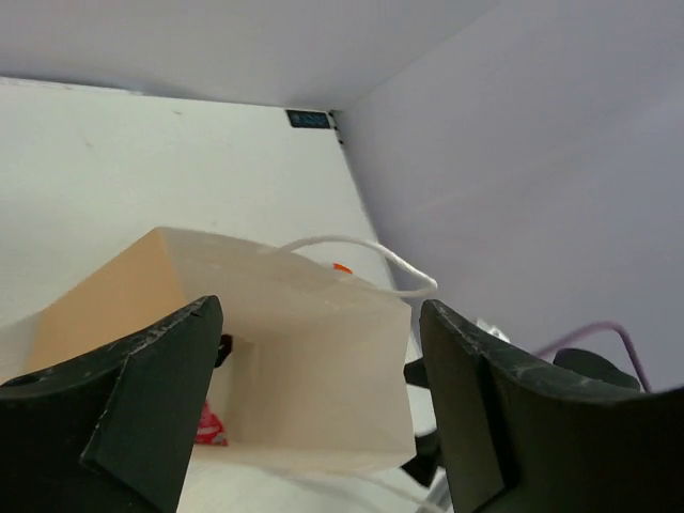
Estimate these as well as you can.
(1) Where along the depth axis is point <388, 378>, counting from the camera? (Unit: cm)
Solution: 32.8 cm.
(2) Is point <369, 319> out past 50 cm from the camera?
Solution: No.
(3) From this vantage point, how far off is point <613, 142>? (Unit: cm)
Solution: 57.5 cm.
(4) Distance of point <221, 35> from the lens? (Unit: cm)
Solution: 48.3 cm.
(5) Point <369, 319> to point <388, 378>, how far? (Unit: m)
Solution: 0.051 m.
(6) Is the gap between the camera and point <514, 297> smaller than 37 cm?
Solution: No.
